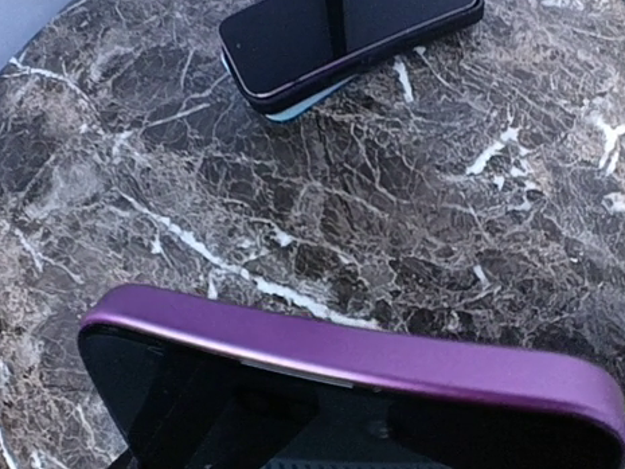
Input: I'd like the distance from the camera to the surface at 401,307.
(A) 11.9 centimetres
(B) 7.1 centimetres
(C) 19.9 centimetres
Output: (C) 19.9 centimetres
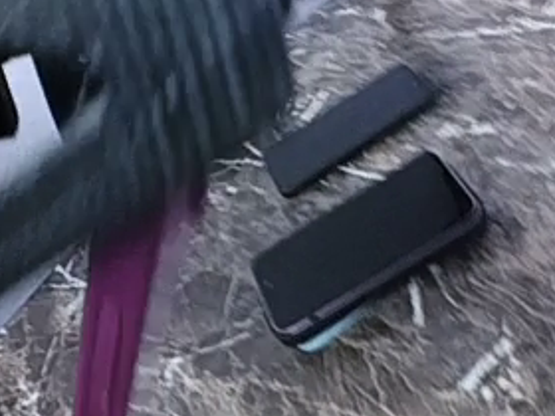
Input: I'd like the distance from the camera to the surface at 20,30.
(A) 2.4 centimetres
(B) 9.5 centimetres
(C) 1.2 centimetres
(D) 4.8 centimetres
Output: (D) 4.8 centimetres
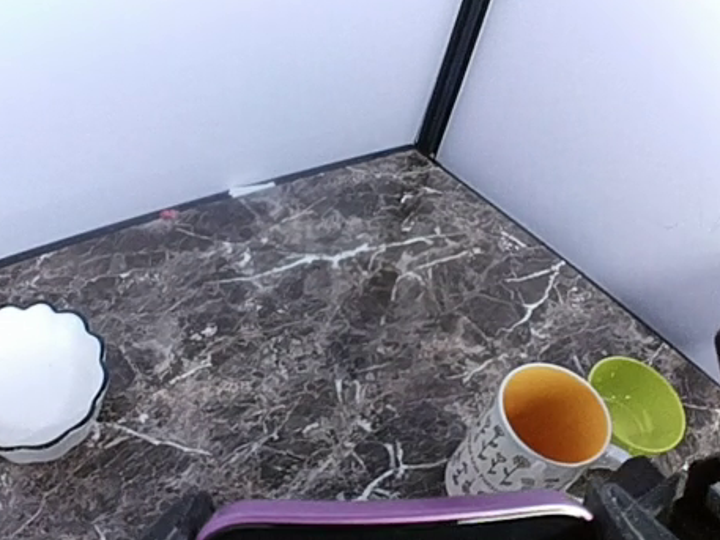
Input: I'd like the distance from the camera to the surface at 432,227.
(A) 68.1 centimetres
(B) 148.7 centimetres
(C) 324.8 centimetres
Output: (A) 68.1 centimetres
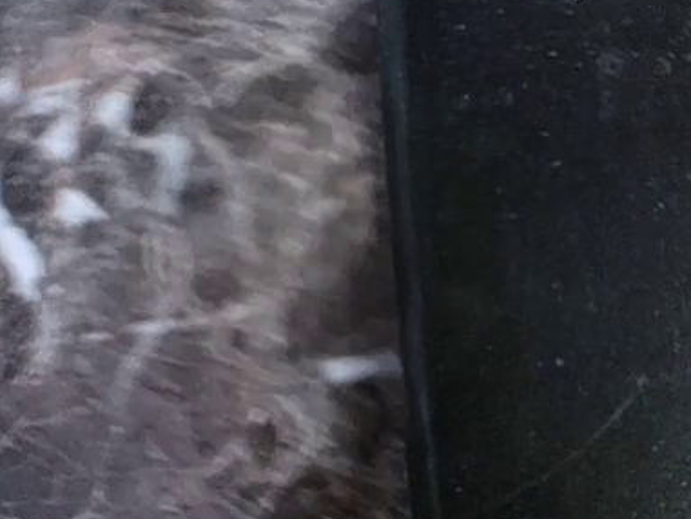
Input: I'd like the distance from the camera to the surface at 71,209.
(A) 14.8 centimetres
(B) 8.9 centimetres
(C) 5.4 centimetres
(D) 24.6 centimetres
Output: (B) 8.9 centimetres
